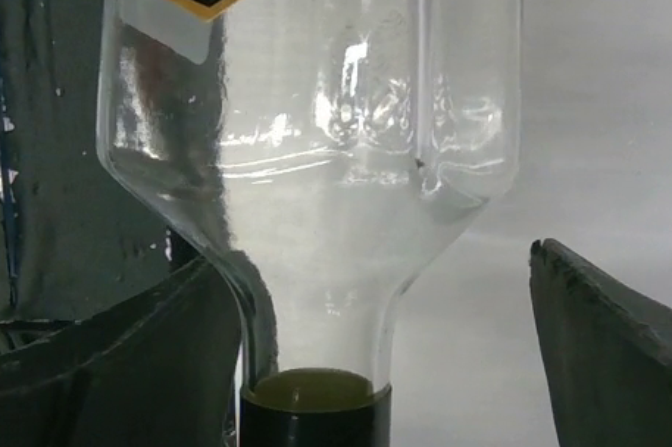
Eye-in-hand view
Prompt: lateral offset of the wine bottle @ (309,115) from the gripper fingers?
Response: Left: 1.1 cm

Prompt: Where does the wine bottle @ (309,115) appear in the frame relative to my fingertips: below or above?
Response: Above

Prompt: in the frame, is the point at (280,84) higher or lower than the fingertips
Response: Higher

